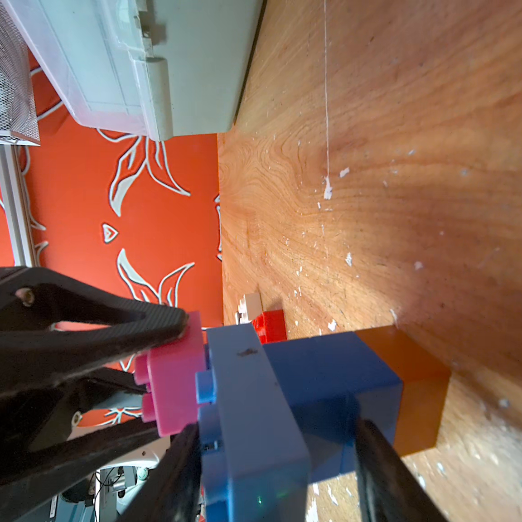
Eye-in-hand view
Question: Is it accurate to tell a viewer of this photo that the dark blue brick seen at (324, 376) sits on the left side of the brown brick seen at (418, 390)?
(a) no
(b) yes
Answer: (b)

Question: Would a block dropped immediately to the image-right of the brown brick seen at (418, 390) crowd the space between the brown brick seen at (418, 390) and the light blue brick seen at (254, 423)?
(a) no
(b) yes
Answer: (a)

